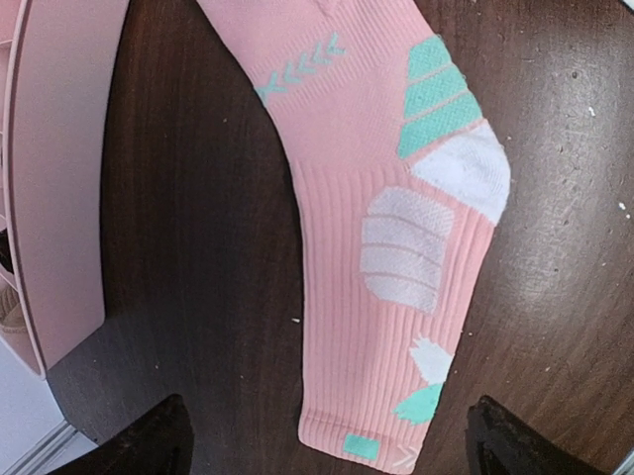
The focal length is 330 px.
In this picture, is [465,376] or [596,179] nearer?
[596,179]

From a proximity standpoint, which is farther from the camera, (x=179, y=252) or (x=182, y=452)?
(x=179, y=252)

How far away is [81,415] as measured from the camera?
1.192ft

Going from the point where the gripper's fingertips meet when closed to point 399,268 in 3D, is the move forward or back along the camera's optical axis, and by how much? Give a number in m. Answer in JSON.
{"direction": "forward", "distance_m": 0.063}

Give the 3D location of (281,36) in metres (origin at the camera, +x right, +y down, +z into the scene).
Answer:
(-0.021, -0.101, 0.137)

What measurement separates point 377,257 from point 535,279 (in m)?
0.08

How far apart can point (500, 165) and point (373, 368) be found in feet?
0.41

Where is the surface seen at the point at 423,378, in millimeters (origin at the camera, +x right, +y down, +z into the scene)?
(55, 73, 171)

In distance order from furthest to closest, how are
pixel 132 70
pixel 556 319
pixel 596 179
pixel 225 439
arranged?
pixel 225 439 > pixel 132 70 > pixel 556 319 > pixel 596 179

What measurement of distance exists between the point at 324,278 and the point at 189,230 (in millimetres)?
90

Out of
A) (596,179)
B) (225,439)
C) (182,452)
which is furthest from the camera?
(225,439)

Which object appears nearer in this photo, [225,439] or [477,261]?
[477,261]

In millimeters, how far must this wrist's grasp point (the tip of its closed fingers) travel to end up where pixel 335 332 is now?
86

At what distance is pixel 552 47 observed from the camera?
111mm

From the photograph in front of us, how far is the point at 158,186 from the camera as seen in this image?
190 millimetres

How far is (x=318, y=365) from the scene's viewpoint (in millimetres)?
191

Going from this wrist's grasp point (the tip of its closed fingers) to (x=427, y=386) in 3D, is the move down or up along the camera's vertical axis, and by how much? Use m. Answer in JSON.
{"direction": "down", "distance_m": 0.026}

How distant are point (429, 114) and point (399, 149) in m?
0.02

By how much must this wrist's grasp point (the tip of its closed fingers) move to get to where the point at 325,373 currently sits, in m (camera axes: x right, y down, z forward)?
(-0.001, 0.023, 0.098)

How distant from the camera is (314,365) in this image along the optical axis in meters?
0.19

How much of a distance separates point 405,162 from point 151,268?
7.19 inches

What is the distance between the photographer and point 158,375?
0.830ft

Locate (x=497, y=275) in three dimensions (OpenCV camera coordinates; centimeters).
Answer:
(8.7, 1.4, 15.3)

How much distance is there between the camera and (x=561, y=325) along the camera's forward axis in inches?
5.91

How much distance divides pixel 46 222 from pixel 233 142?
5.11 inches

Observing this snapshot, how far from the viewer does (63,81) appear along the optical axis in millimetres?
133

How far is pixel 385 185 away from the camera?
0.14 metres
